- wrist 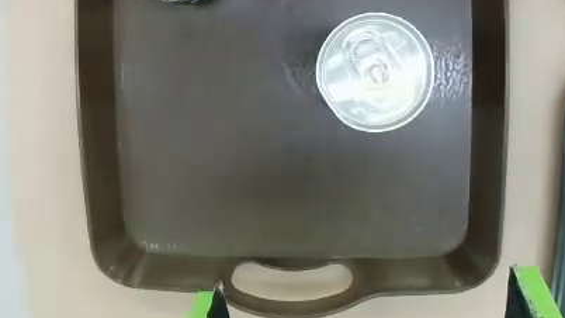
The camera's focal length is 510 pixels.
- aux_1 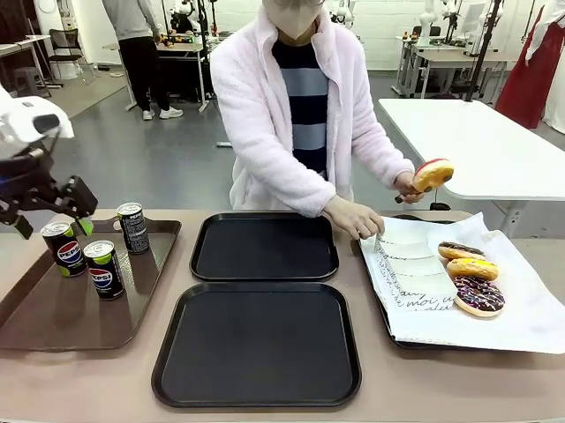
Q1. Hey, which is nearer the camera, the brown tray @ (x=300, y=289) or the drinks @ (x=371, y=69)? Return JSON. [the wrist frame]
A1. {"value": "drinks"}

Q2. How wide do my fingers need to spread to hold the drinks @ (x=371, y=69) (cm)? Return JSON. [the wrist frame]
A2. {"value_cm": 5.2}

